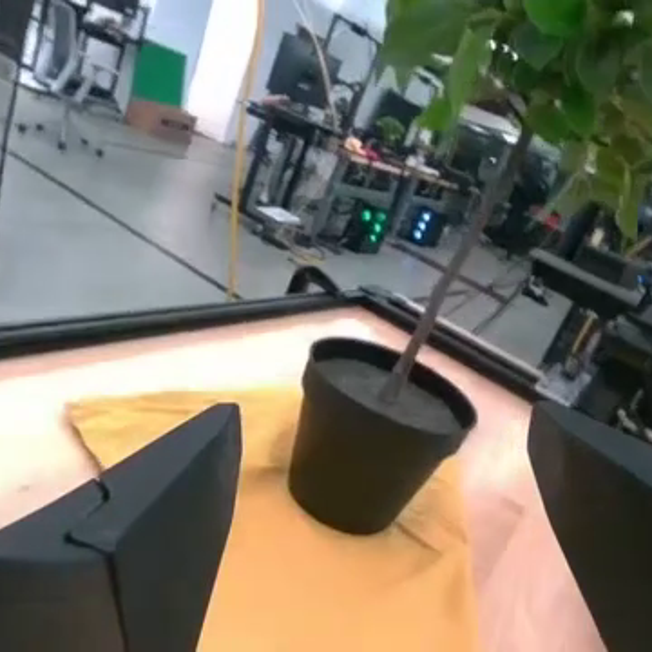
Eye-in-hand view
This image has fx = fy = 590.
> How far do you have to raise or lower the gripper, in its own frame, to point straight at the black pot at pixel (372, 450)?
Down 5.1 in
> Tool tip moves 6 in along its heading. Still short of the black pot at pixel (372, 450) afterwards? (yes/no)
Yes
